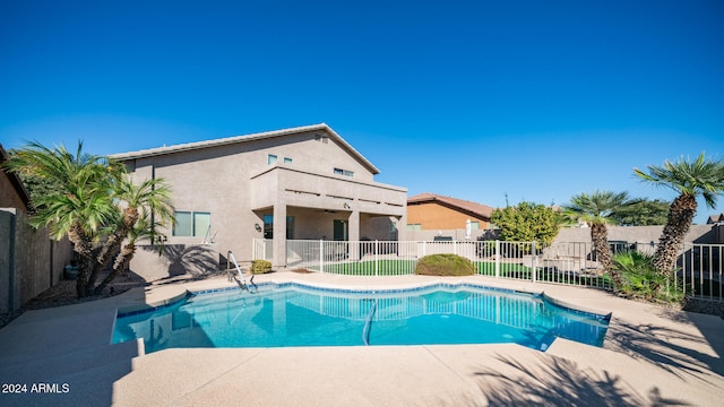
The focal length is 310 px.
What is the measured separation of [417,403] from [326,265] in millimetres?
12602

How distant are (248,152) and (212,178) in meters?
2.63

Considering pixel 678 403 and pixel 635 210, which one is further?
pixel 635 210

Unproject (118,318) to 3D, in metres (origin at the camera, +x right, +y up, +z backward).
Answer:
(-6.13, -2.89, -7.83)

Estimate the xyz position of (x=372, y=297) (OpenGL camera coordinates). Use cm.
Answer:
(37, -323, -1064)

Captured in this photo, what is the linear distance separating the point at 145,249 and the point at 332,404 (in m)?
12.8

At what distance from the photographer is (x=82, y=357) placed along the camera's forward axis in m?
4.64

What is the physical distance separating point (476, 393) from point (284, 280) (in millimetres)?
10053

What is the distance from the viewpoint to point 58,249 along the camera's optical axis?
1220 cm

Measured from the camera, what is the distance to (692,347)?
5215 mm

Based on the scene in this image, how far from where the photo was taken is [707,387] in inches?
151

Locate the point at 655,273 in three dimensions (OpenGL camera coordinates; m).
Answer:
(7.98, -1.89, -8.47)

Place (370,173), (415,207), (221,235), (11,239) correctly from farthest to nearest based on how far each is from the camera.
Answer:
(415,207), (370,173), (221,235), (11,239)

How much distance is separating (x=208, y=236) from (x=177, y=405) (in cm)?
1408

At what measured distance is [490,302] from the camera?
10562 mm

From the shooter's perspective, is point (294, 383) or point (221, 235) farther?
point (221, 235)

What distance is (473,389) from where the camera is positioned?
12.4ft

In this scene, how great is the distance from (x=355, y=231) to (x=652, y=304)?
43.2 feet

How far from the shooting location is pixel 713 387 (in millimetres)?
3848

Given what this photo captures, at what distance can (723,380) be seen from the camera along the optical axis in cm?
405

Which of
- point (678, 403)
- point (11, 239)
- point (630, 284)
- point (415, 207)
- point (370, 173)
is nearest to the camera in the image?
point (678, 403)

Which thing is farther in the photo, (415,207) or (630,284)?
(415,207)

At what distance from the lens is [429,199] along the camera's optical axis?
103 feet
